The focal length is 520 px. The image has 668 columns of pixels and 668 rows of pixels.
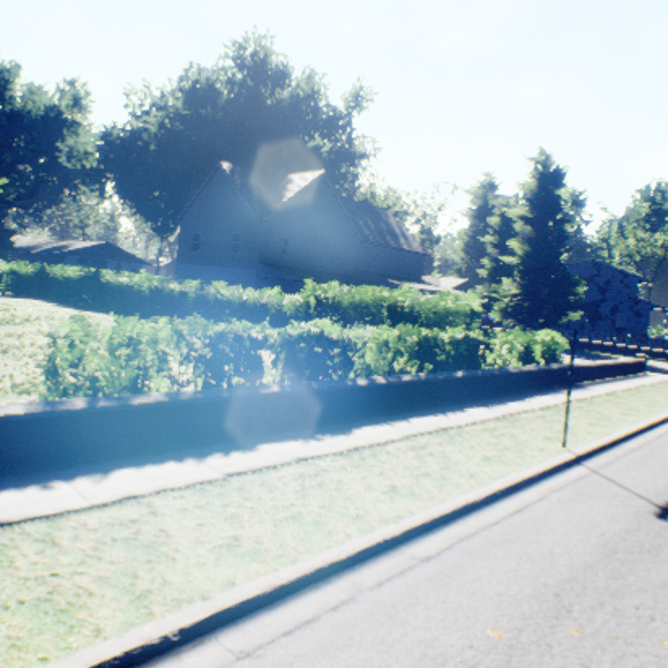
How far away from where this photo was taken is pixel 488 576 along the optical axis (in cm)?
550

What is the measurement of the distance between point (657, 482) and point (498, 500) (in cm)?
361

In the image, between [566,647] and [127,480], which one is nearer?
[566,647]

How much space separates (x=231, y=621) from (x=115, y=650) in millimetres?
933

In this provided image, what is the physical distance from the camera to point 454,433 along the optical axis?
1052 cm

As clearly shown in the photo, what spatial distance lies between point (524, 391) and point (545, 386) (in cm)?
187

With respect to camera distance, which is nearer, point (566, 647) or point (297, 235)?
point (566, 647)

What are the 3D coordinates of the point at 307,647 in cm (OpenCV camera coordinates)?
(-23, 224, 404)

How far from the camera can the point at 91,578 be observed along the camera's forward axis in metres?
4.20

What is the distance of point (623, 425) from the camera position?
13525 millimetres

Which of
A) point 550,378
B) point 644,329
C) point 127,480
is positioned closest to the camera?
point 127,480

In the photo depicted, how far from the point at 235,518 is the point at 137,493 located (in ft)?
3.93

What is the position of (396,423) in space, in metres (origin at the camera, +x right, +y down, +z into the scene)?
(1.17, 1.71, 10.71)

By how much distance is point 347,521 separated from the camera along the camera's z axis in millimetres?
5959

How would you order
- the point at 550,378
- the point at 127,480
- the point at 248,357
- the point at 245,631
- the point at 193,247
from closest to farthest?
the point at 245,631, the point at 127,480, the point at 248,357, the point at 550,378, the point at 193,247

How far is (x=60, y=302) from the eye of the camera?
32.5 m

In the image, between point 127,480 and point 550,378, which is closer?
point 127,480

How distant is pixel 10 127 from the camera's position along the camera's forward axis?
56.0 meters

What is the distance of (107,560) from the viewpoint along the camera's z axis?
4476mm

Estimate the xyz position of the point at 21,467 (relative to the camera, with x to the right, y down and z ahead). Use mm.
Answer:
(-3739, 1573, 6036)

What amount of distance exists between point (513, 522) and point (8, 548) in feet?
18.2

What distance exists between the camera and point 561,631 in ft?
15.7

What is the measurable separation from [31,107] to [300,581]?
68.1m
